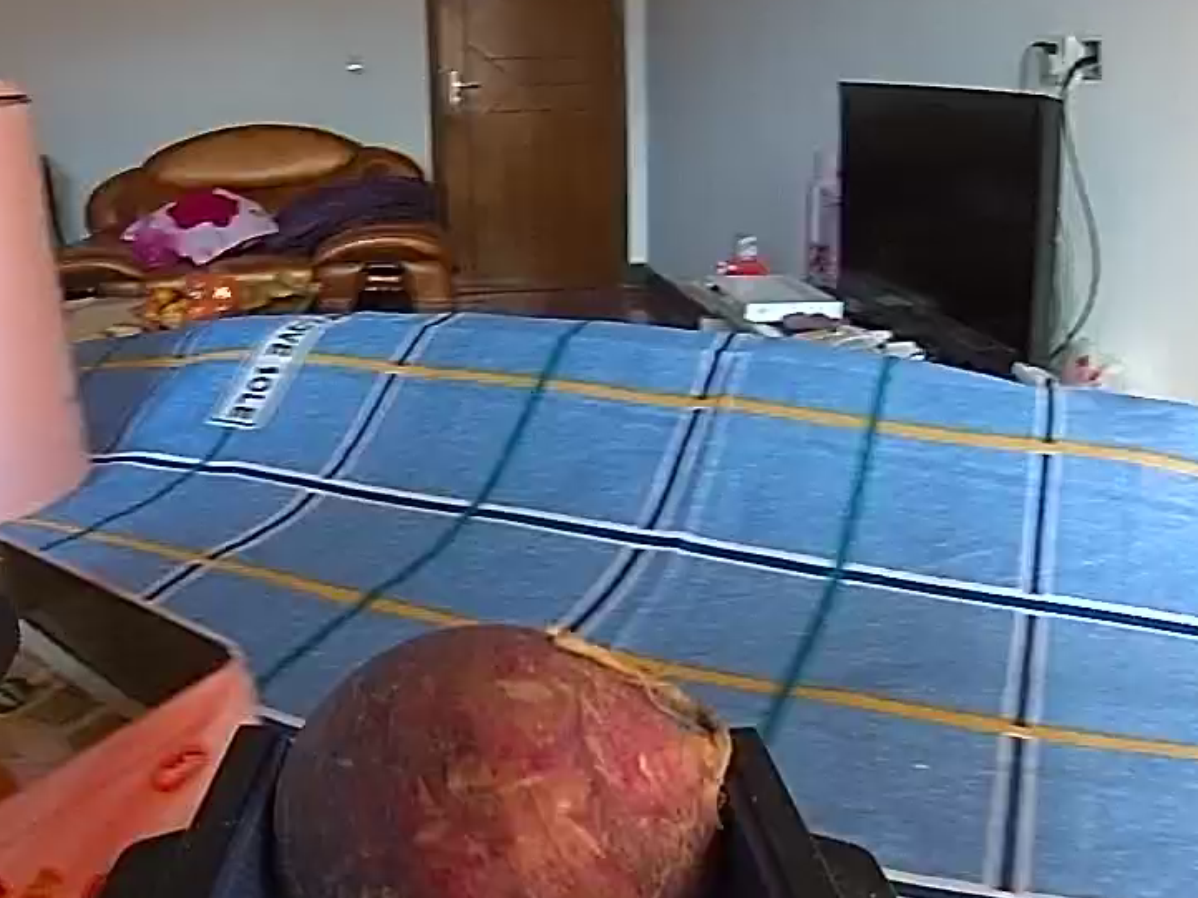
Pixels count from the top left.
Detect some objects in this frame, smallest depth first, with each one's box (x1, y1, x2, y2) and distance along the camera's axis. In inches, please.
1. black television: [838, 83, 1062, 362]; 64.6 in
2. pink and white pillow: [123, 188, 277, 271]; 135.5 in
3. brown leather sofa: [60, 123, 453, 310]; 147.8 in

